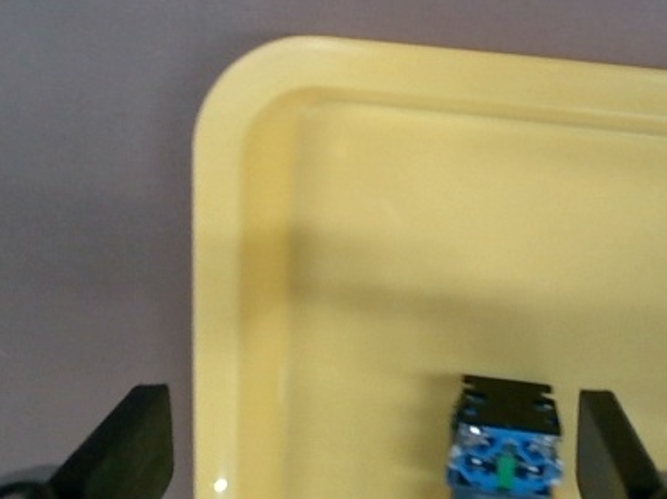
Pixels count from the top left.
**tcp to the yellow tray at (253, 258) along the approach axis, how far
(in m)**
approximately 0.057 m

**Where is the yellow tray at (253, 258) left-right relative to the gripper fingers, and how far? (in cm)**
left: 4.3 cm

